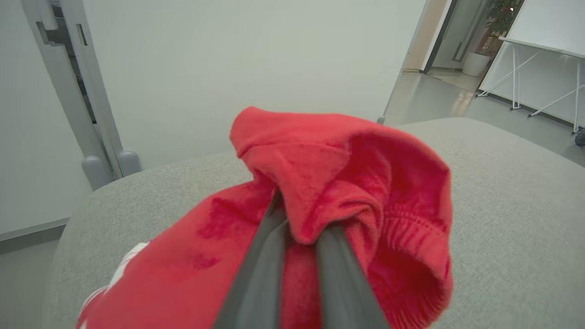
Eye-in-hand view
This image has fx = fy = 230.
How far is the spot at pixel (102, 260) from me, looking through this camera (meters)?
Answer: 0.204
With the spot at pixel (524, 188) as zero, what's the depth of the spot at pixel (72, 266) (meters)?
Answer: -0.171
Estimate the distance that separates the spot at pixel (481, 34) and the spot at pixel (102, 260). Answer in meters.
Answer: 5.454
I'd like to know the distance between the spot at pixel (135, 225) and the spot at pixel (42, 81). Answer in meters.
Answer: 0.386
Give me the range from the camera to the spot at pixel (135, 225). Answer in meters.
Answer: 0.234
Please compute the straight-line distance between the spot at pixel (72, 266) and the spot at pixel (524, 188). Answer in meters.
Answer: 0.640
